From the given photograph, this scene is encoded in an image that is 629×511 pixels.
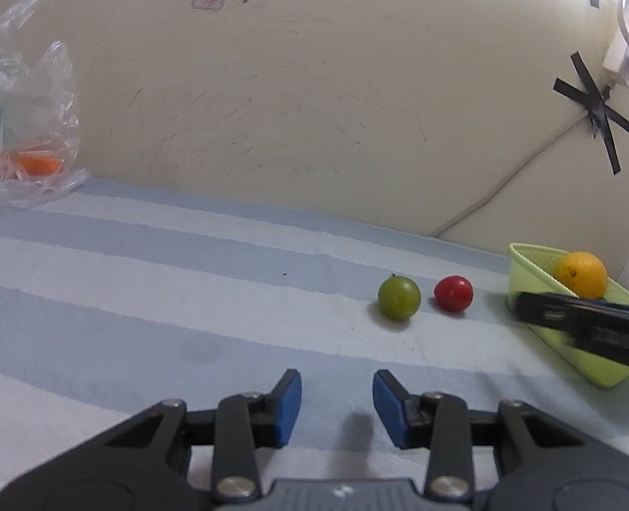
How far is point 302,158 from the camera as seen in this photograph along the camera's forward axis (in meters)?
0.393

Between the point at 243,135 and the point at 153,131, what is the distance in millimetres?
104

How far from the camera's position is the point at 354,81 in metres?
0.354

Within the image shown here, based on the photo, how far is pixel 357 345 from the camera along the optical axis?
205 mm

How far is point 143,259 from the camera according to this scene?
235 mm

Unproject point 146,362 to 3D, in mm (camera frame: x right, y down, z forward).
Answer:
(-83, 50, 157)

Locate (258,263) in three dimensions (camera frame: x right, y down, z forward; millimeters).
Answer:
(-42, 6, 266)

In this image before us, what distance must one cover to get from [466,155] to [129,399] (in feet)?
1.369

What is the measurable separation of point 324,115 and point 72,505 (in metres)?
0.387

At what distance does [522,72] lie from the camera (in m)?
0.346

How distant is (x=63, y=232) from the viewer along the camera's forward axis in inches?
9.51

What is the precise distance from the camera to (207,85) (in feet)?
1.130

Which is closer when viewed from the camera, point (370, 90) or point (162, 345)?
point (162, 345)

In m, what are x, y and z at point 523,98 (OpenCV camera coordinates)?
(0.252, -0.202, 0.362)

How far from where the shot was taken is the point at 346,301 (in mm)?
244

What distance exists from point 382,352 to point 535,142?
1.221ft

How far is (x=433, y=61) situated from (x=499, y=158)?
0.149 metres

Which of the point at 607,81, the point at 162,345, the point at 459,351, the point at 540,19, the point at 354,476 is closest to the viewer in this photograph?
the point at 354,476

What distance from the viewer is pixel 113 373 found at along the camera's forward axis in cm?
14.4

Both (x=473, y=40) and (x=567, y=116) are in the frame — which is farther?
(x=567, y=116)

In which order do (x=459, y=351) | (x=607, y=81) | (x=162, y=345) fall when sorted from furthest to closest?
1. (x=607, y=81)
2. (x=459, y=351)
3. (x=162, y=345)

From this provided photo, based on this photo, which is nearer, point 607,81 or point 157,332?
point 157,332

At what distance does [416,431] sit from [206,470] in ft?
0.260
